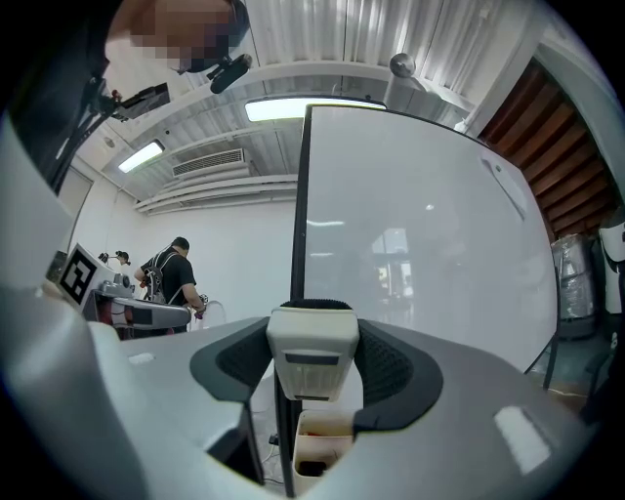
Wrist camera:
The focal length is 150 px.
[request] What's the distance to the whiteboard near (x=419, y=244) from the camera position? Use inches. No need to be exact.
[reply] 9
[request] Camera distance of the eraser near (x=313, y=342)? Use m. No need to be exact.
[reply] 0.08
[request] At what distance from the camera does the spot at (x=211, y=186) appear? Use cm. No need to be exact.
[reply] 197
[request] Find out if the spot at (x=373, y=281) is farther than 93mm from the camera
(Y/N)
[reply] Y
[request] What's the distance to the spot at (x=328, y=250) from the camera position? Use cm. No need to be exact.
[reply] 23
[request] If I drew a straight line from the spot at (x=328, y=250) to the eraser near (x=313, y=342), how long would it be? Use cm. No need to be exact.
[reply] 16
